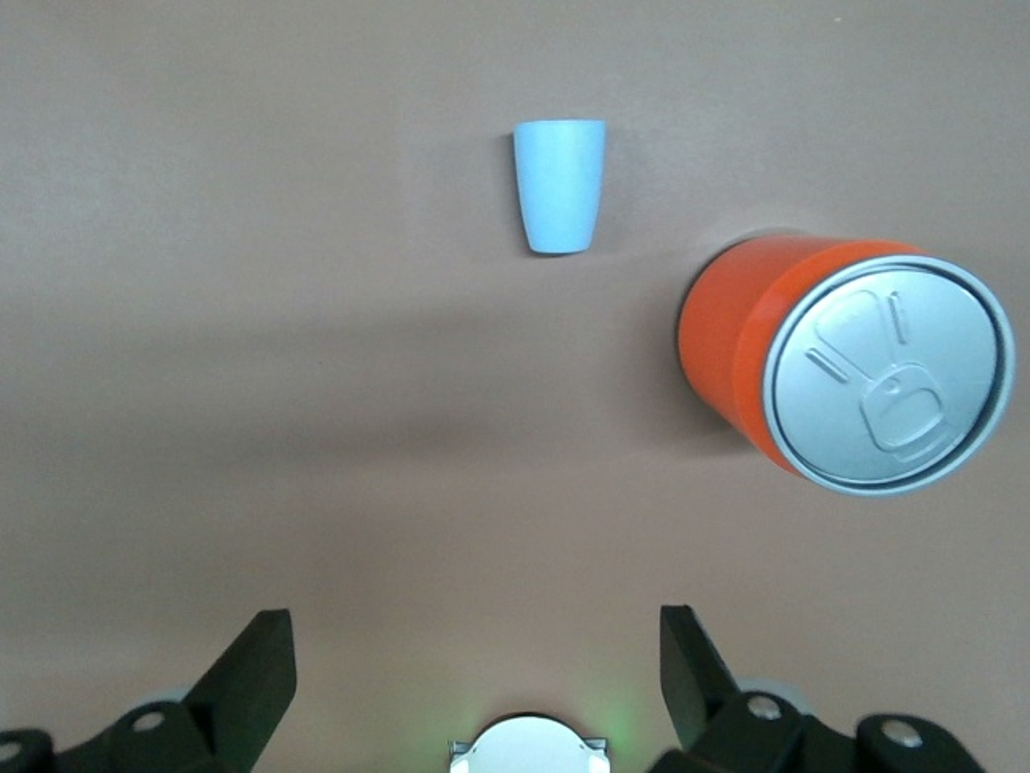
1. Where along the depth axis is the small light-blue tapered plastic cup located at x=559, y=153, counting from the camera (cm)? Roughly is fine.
51 centimetres
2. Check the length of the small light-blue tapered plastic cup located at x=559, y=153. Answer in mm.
110 millimetres
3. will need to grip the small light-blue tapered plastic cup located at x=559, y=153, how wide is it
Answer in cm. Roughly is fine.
7 centimetres
